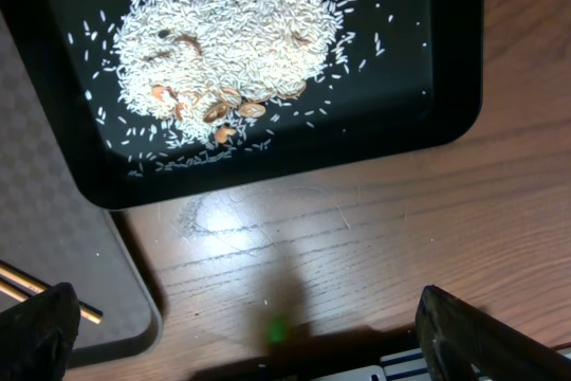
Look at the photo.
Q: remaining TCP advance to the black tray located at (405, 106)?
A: Approx. 18.0 cm.
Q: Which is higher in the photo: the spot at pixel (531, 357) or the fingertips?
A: The fingertips.
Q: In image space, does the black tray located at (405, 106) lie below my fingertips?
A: No.
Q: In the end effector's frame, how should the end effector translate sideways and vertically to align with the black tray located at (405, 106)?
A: Right 11.7 cm; up 2.3 cm.
